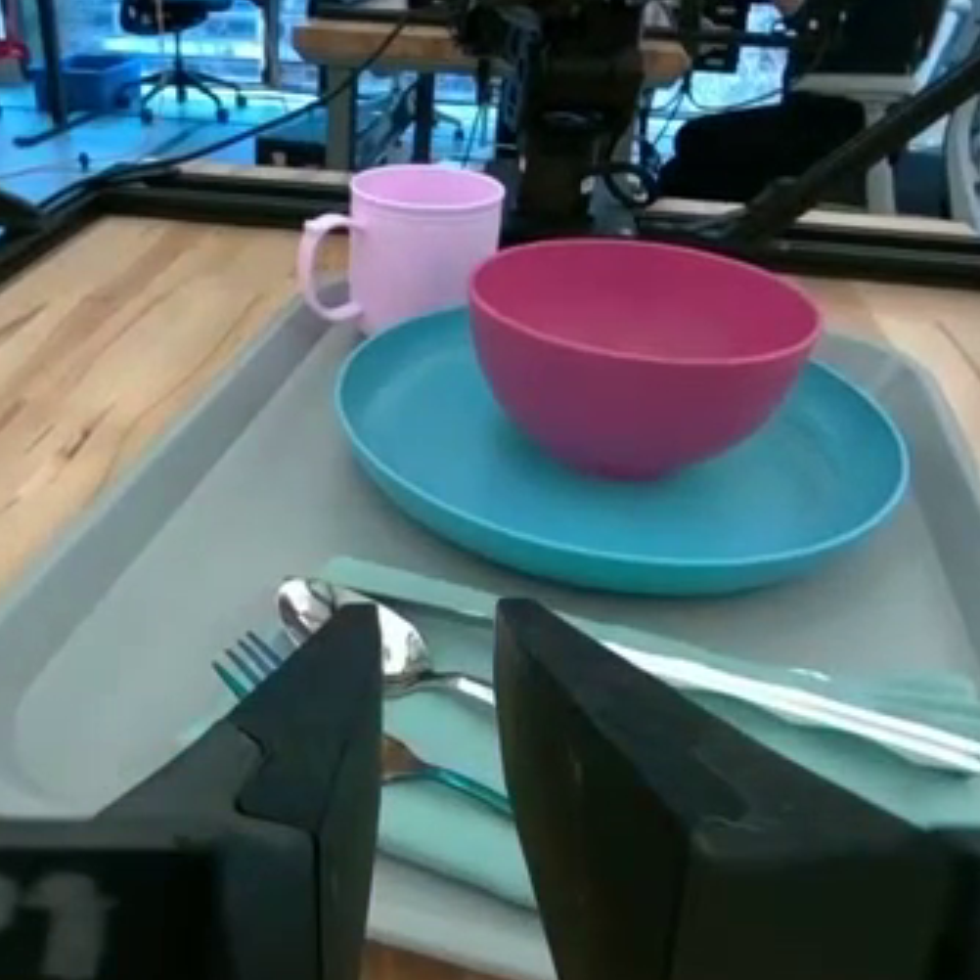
Query: does the gripper's pointing line pass within 2 inches of the teal napkin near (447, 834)
Result: No.
Query: How far does the hand have to reach forward to get level with the teal napkin?
Result: 5.0 inches.
